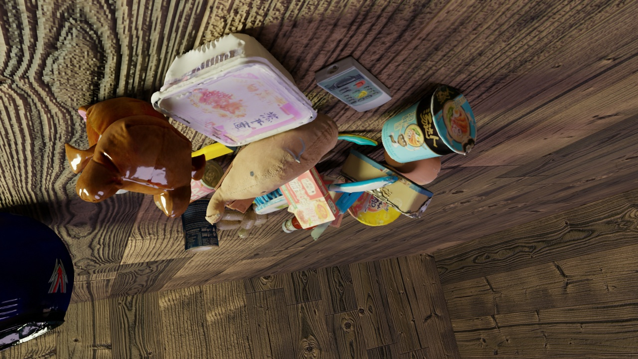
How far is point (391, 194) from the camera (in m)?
0.84
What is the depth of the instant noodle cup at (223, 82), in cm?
53.2
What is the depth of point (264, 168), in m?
0.60
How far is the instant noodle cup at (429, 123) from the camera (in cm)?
73.1
